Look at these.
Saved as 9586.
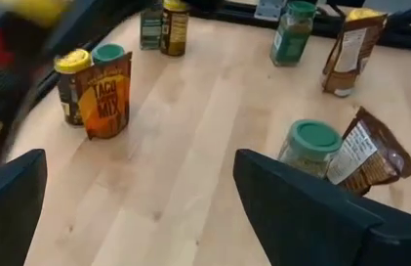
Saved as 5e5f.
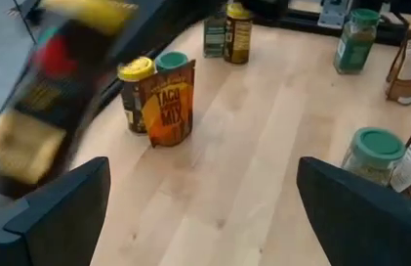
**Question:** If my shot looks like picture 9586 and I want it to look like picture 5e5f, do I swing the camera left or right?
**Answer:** Left

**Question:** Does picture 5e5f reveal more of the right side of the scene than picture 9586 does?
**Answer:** No

